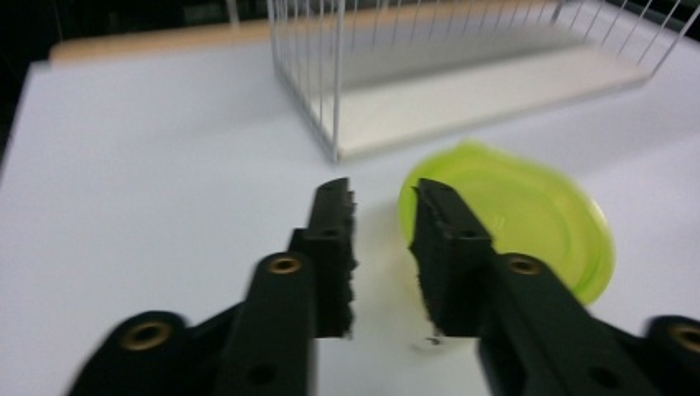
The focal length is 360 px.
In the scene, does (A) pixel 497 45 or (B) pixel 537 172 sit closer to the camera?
(B) pixel 537 172

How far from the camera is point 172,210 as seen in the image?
0.825 feet

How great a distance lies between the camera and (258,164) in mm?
288

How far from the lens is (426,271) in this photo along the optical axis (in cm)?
9.1

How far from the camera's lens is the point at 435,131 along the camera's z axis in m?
0.312

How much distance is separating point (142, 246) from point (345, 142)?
163mm

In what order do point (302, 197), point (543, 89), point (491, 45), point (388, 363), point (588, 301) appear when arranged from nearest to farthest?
point (588, 301), point (388, 363), point (302, 197), point (543, 89), point (491, 45)

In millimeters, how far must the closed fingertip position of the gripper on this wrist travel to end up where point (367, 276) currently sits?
118

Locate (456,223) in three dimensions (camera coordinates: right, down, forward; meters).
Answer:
(0.024, 0.006, 0.081)

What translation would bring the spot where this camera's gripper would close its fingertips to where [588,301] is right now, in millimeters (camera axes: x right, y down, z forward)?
(90, 36, 35)

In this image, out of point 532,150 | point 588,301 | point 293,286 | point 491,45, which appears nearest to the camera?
point 293,286

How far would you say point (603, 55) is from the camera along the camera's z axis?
1.411 feet

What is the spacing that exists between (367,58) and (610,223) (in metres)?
0.273

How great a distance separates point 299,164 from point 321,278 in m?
0.218

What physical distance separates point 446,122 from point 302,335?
29.3cm

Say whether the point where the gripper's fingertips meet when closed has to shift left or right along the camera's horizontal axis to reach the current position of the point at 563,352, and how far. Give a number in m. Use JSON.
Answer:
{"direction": "right", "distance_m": 0.021}

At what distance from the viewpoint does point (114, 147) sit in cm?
29.2

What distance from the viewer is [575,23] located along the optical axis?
0.515 metres

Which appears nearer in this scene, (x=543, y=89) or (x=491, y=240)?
(x=491, y=240)

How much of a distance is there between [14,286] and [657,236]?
0.425m

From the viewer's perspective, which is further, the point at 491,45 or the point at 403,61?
the point at 491,45

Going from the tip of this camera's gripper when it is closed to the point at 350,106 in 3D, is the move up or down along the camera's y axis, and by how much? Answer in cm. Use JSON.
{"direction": "up", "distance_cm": 9.1}

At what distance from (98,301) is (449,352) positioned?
201 millimetres

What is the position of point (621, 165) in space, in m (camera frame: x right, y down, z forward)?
(0.239, -0.029, 0.313)

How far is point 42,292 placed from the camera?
0.206 metres

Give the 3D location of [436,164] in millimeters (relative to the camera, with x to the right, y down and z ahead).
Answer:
(49, -19, 204)

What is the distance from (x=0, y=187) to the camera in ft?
0.844
